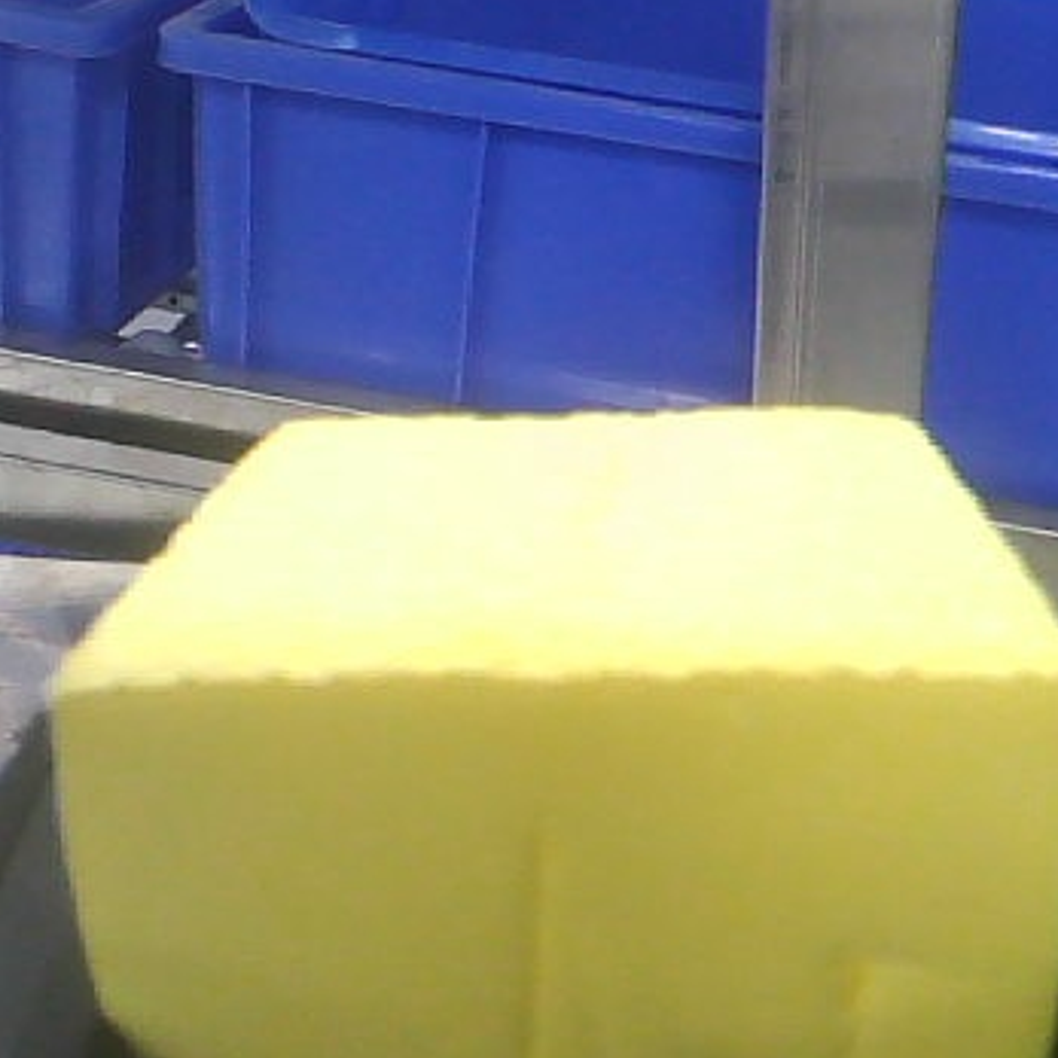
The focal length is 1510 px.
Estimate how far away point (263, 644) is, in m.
0.078
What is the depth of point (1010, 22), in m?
0.862
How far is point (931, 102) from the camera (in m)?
0.519
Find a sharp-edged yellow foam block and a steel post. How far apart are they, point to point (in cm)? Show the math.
Sharp-edged yellow foam block: at (574, 663), depth ≈ 7.5 cm
Steel post: at (858, 53), depth ≈ 51.4 cm
Difference across the image ≈ 16.2 cm
Depth difference = 51.4 - 7.5 = 43.9 cm
Straight-line distance = sqrt(difference across the image^2 + depth difference^2) = sqrt(16.2^2 + 43.9^2) = 46.8 cm
